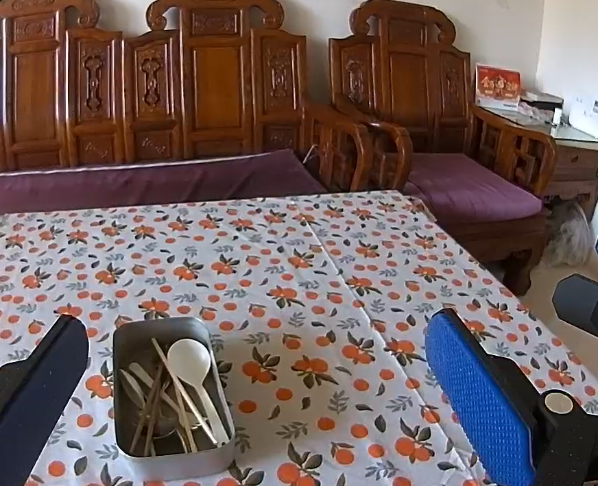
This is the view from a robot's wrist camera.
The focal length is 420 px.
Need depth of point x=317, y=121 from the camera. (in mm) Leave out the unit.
1435
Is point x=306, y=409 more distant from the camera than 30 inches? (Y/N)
N
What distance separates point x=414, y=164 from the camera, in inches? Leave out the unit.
61.7
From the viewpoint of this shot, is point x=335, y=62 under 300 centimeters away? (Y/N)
Y
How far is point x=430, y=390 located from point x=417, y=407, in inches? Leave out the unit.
1.5
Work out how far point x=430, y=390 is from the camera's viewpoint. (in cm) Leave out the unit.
52.5
